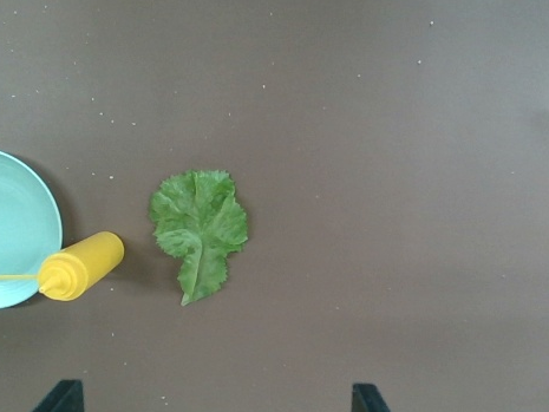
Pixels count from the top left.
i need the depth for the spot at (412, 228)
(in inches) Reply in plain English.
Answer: The spot at (412, 228) has a depth from the camera of 22.6 in.
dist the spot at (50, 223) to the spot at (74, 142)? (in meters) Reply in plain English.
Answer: The straight-line distance between the spot at (50, 223) and the spot at (74, 142) is 0.105 m.
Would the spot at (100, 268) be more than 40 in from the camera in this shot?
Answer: no
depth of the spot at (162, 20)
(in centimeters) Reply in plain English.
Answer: The spot at (162, 20) is at a depth of 54.0 cm.
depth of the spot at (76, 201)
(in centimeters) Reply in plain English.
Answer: The spot at (76, 201) sits 55.7 cm from the camera.
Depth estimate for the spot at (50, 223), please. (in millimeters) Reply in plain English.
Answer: In this image, the depth of the spot at (50, 223) is roughly 547 mm.
